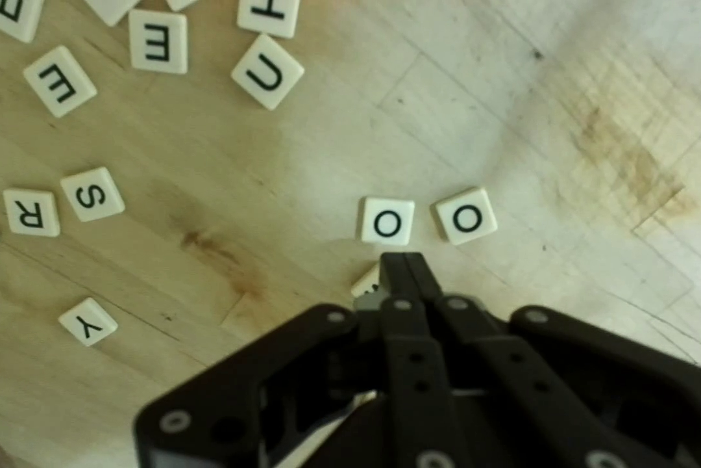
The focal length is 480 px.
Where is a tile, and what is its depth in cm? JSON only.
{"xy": [267, 72], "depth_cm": 16.2}
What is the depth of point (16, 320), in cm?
21.7
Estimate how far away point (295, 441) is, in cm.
10.9
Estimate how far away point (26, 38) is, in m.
0.161
